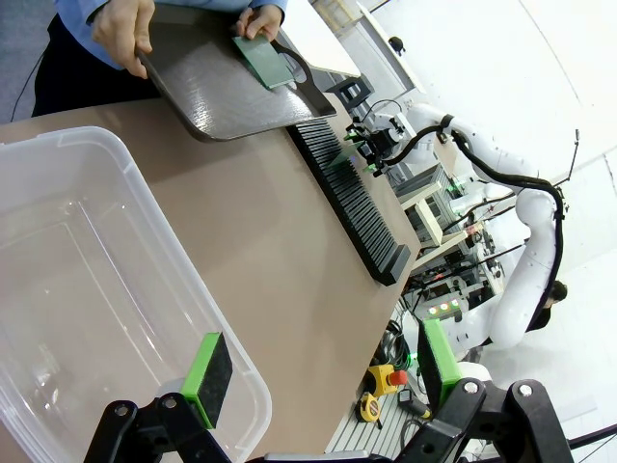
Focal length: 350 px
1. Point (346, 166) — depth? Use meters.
0.878 m.
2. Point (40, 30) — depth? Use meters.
1.179 m.
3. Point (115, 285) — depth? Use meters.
0.333 m.
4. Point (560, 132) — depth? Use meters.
3.200 m.
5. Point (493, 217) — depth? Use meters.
2.638 m.
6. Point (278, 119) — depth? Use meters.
0.572 m.
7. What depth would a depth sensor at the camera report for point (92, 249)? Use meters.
0.327 m.
